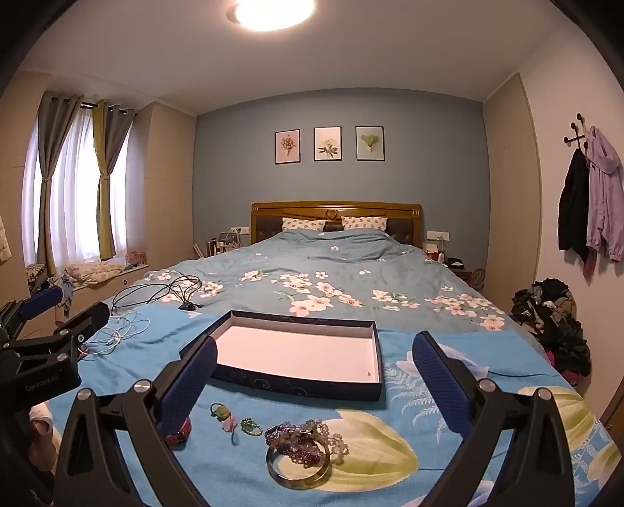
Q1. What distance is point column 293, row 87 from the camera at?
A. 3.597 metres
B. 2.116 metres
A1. B

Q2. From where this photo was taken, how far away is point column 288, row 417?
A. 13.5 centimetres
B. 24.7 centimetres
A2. B

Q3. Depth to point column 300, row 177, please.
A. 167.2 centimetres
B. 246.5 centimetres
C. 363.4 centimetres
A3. B

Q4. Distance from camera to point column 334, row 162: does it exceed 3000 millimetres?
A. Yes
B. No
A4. B

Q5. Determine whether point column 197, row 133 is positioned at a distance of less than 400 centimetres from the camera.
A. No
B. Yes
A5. B

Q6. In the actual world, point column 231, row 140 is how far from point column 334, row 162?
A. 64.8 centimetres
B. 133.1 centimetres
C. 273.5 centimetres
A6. B

